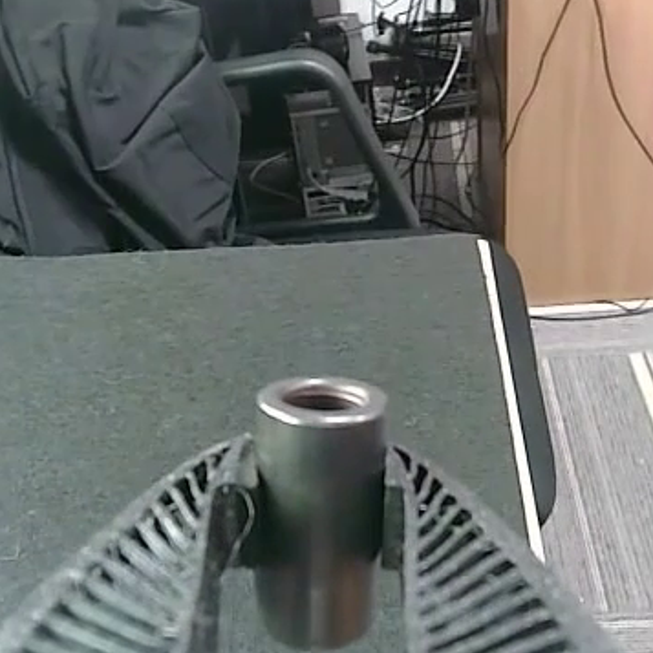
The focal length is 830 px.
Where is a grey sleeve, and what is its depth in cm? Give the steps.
Position in the image: (319, 516)
Edge pixels: (259, 507), (383, 519)
Size in pixels = sqrt((383 - 259)^2 + (519 - 507)^2) = 125 px
Physical size: about 1.9 cm
Depth = focal length * physical size / size in pixels = 830 * 1.9 / 125 = 12.6 cm
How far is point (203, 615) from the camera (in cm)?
9.8
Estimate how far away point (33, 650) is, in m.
0.088
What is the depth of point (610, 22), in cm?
95.9
